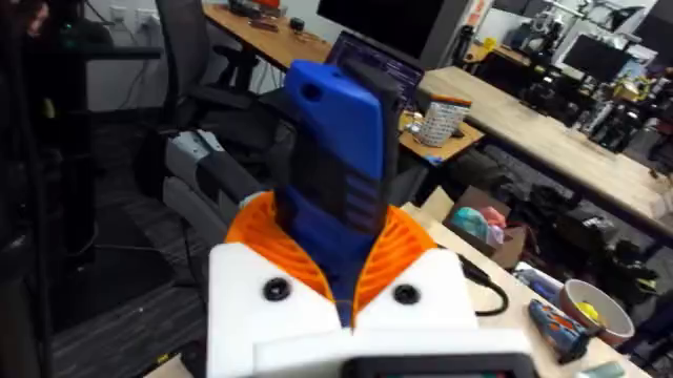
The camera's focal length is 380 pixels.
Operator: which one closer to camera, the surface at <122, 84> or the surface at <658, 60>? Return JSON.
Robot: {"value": "surface at <122, 84>"}
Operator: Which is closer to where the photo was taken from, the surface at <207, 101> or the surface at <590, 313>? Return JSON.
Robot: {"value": "surface at <590, 313>"}
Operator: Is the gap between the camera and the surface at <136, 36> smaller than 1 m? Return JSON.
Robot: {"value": false}
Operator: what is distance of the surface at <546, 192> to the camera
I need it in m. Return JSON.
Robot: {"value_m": 2.65}
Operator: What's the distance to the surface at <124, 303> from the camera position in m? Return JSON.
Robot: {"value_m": 1.42}
